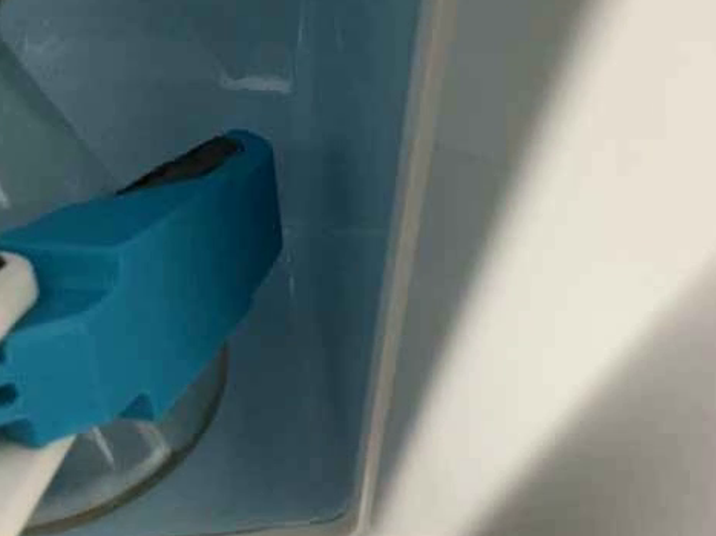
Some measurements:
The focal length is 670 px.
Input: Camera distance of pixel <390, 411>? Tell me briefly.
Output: The camera's distance to pixel <390, 411> comes out to 13.3 cm.
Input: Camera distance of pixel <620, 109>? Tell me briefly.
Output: The camera's distance to pixel <620, 109> comes out to 5.5 cm.
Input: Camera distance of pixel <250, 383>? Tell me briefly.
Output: The camera's distance to pixel <250, 383> comes out to 19.9 cm.
